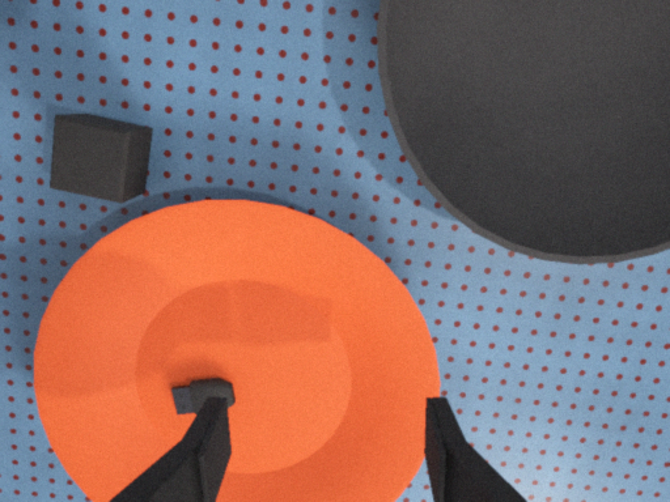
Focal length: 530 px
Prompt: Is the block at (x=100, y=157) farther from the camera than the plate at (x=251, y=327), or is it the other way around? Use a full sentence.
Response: Ranking the block at (x=100, y=157) and the plate at (x=251, y=327) by depth, the farther comes out as the plate.

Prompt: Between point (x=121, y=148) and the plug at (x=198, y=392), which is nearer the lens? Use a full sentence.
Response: From the camera's viewpoint, the closer of the plug at (x=198, y=392) and point (x=121, y=148) is point (x=121, y=148).

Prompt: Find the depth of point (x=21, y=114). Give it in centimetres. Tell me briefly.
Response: The depth of point (x=21, y=114) is 22.8 cm.

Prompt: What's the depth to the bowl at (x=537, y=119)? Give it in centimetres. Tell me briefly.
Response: The bowl at (x=537, y=119) sits 22.3 cm from the camera.

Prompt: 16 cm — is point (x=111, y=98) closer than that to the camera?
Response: No

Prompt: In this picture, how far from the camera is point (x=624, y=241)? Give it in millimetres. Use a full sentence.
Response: Seen from the camera, point (x=624, y=241) lies at a depth of 207 mm.

